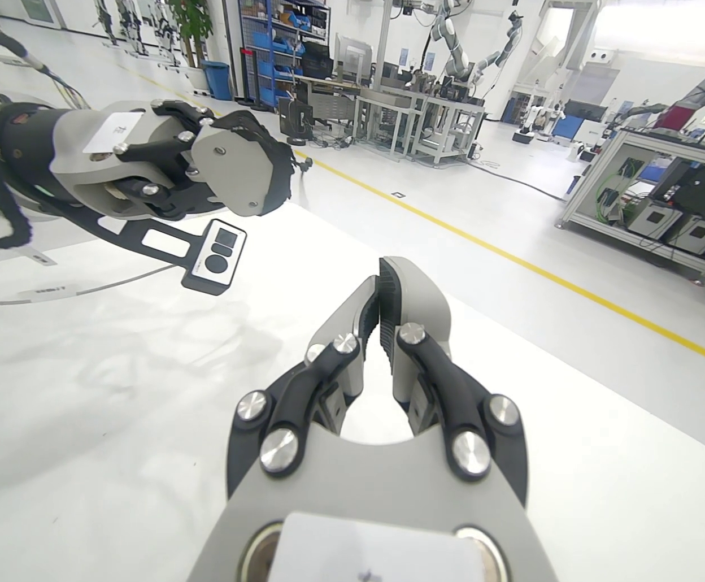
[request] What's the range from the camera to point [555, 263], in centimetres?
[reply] About 186.7 centimetres.
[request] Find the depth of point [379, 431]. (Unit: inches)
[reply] 10.2 inches or so.
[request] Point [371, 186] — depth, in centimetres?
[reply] Point [371, 186] sits about 261.0 centimetres away.
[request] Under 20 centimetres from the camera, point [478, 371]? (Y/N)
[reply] N
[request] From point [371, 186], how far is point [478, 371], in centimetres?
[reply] About 259.9 centimetres.
